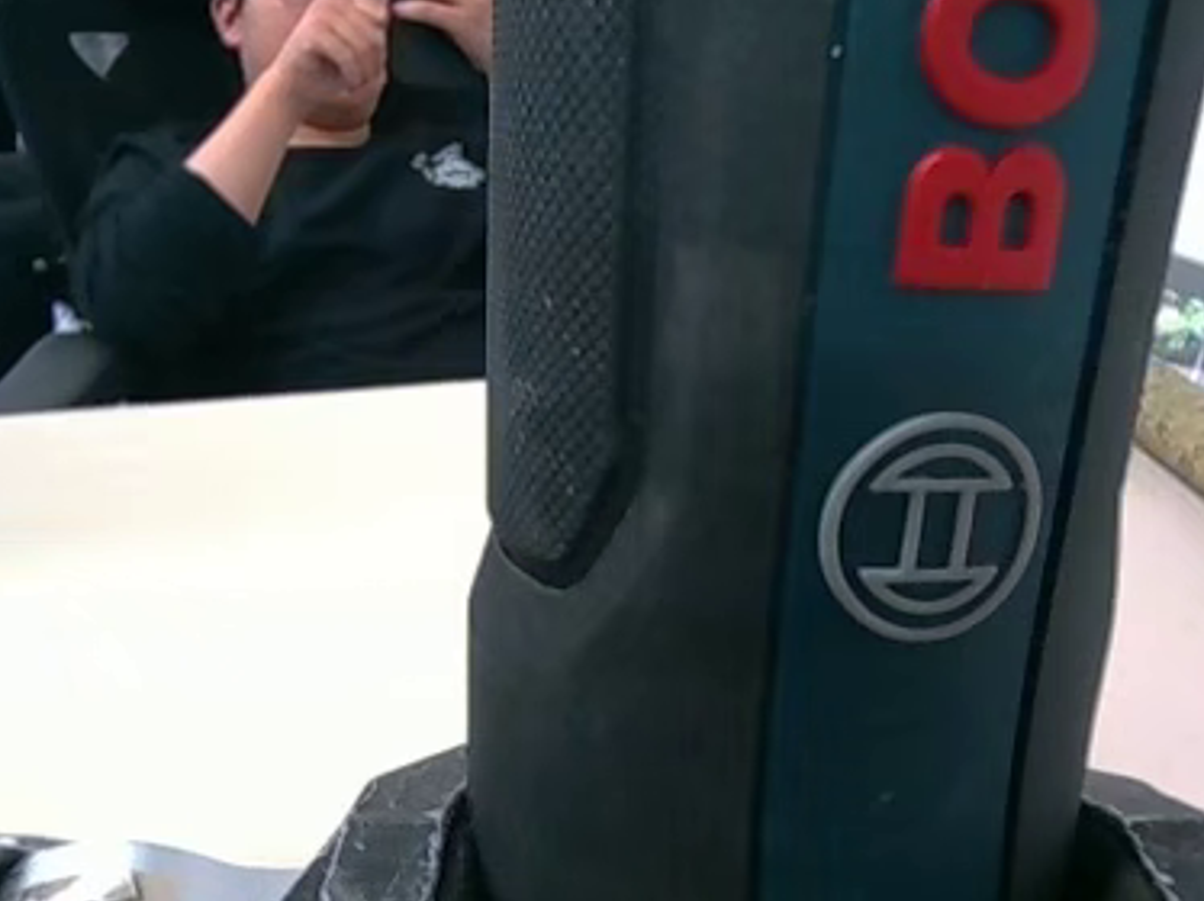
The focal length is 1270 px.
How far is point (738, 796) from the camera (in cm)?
6.4
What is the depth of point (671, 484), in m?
0.061
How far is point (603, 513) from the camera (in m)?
0.062
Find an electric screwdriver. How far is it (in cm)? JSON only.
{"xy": [845, 143], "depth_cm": 5.6}
